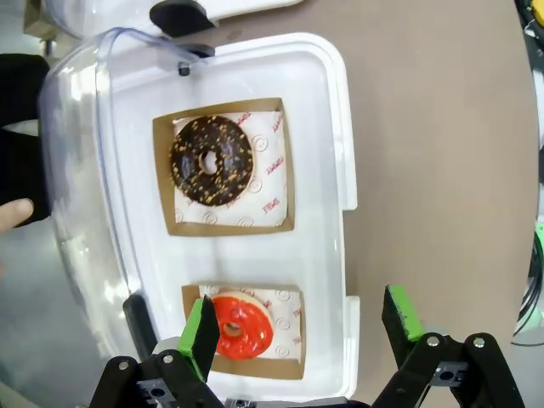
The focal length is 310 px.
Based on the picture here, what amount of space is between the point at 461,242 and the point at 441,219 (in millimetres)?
41

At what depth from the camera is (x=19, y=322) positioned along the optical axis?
1872 millimetres

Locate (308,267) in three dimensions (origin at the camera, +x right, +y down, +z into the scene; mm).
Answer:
(43, 67, 341)

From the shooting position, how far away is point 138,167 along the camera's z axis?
351 millimetres

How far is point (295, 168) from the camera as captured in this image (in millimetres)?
317

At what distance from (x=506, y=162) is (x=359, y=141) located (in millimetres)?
184

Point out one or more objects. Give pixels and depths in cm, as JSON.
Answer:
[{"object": "chocolate donut", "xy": [211, 162], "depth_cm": 31.1}, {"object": "red donut", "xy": [242, 325], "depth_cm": 33.9}]

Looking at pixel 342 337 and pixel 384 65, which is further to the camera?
pixel 342 337

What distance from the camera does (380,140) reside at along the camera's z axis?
0.30 m

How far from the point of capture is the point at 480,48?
258 mm

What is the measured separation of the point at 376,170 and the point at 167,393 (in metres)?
0.29

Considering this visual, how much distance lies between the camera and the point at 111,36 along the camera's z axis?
6.06 inches

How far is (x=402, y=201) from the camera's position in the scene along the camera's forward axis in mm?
314

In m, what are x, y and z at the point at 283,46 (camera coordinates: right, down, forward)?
(0.012, -0.161, 0.277)

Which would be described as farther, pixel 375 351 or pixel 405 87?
pixel 375 351

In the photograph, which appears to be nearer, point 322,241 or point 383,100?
point 383,100

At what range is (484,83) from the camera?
26.7cm

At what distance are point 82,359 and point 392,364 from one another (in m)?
2.26
